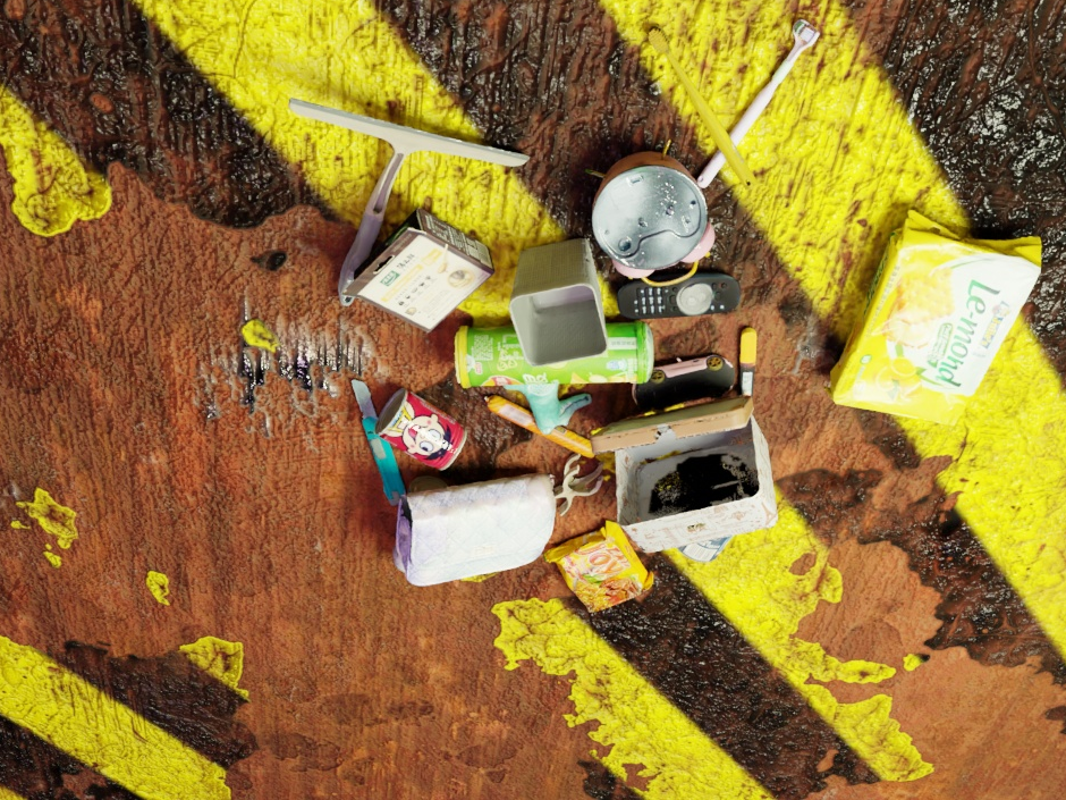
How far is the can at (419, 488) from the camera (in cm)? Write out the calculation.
Edges: (439, 476), (396, 566)
Real size across the view ≈ 13.0 cm
Apparent size = sqrt((439 - 396)^2 + (566 - 476)^2) = 100 px
Focal length ≈ 1040 px
Depth = focal length * real size / apparent size = 1040 * 13.0 / 100 = 135.2 cm
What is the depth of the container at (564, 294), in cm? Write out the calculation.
Edges: (545, 244), (567, 361)
Real size across the view ≈ 12.7 cm
Apparent size = sqrt((567 - 545)^2 + (361 - 244)^2) = 119 px
Depth = focal length * real size / apparent size = 1040 * 12.7 / 119 = 111.0 cm
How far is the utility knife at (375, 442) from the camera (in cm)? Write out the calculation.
Edges: (357, 379), (398, 503)
Real size across the view ≈ 16.4 cm
Apparent size = sqrt((398 - 357)^2 + (503 - 379)^2) = 131 px
Depth = focal length * real size / apparent size = 1040 * 16.4 / 131 = 130.2 cm
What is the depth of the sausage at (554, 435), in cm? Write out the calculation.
Edges: (484, 399), (594, 452)
Real size across the view ≈ 15.0 cm
Apparent size = sqrt((594 - 484)^2 + (452 - 399)^2) = 122 px
Depth = focal length * real size / apparent size = 1040 * 15.0 / 122 = 127.9 cm
